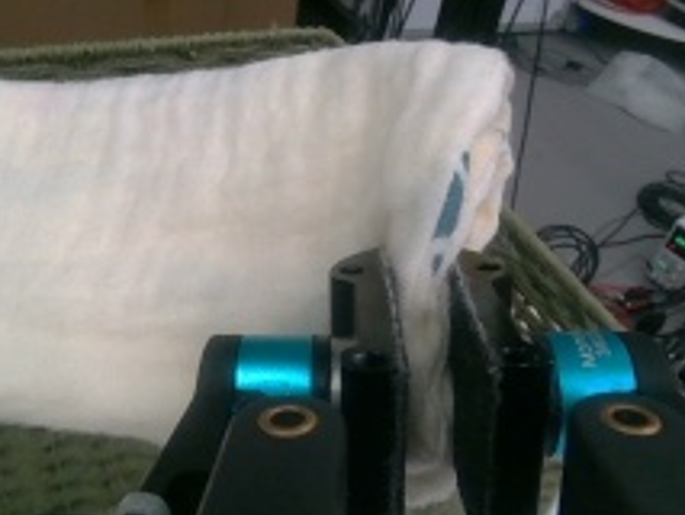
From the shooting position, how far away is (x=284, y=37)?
390 mm

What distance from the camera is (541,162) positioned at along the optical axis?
6.264 feet

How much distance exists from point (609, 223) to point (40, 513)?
1666 millimetres

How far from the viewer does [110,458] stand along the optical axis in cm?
30.0

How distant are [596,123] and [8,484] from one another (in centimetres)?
210.0

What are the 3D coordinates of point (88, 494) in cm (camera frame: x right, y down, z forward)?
(-10.6, 9.9, 28.7)

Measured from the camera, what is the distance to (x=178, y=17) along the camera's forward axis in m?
1.68

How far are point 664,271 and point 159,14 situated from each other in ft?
4.19

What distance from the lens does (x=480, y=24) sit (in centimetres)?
122.1

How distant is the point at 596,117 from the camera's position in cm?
213.8

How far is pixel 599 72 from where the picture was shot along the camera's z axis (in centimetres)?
238.5

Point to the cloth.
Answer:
[62, 268]

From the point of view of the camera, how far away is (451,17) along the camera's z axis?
1.22 m

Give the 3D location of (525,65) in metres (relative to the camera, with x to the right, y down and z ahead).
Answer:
(0.603, -0.628, 2.322)
